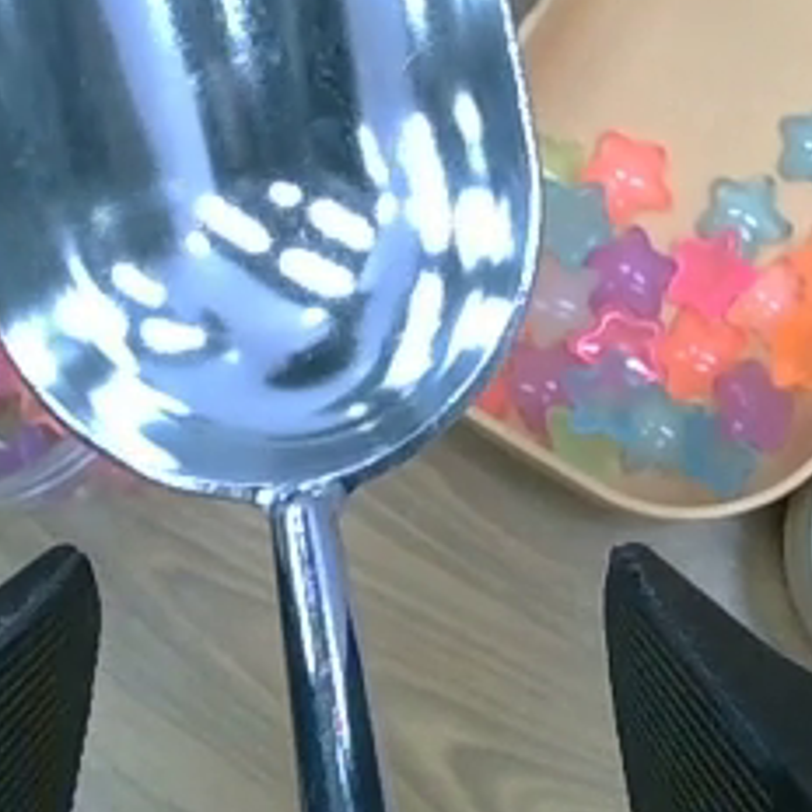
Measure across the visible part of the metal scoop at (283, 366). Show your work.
Actual span ~ 5.1 cm
Opposite edges: (54, 411), (512, 323)
Apparent span = sqrt((512 - 54)**2 + (411 - 323)**2) = 466 px
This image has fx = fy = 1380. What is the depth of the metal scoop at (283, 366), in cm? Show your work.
Depth = focal length * actual span / apparent span = 1380 * 5.1 / 466 = 15.1 cm
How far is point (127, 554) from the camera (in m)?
0.33
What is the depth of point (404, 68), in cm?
15.4
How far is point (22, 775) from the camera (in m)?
0.12
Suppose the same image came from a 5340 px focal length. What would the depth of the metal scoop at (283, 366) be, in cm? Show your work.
Depth = focal length * actual span / apparent span = 5340 * 5.1 / 466 = 58.4 cm
